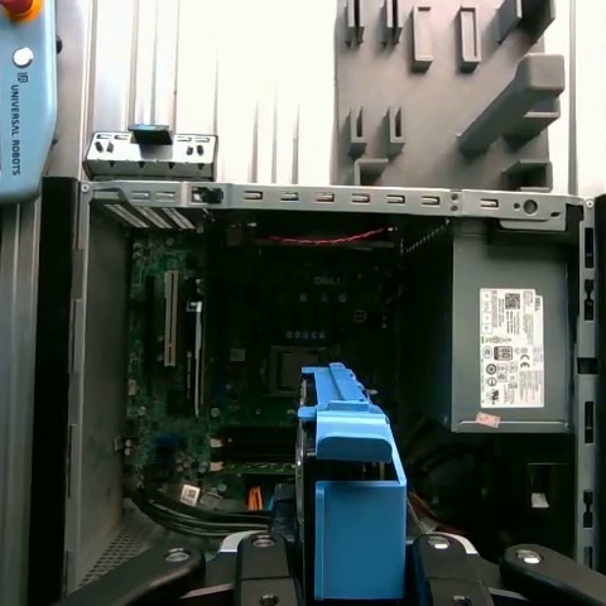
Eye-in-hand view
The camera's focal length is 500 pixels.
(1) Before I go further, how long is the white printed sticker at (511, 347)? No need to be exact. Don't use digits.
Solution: three inches
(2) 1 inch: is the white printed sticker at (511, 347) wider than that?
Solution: yes
